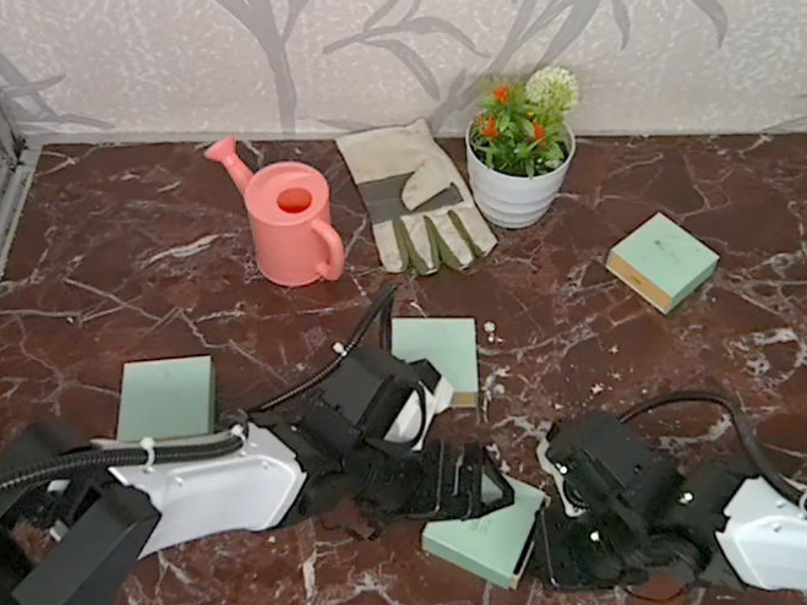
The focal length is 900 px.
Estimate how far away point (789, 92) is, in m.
1.230
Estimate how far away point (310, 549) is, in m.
0.880
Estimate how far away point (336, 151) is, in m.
1.225
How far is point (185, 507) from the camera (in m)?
0.536
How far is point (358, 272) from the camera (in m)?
1.095
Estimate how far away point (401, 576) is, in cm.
86.4
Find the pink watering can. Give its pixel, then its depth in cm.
(295, 243), 102.3 cm
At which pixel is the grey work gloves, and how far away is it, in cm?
(424, 222), 113.0 cm
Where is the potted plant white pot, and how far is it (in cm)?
(521, 141), 102.4 cm
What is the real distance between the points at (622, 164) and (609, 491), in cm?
60.3
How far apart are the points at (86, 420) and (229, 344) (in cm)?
17.2
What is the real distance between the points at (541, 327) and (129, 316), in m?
0.483
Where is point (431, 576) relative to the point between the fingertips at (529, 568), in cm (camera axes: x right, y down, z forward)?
-9.3, 0.9, 0.6
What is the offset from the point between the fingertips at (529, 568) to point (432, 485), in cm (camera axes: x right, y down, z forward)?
-9.5, -10.2, -7.8
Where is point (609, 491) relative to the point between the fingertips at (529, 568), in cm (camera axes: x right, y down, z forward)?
3.9, -12.2, -16.1
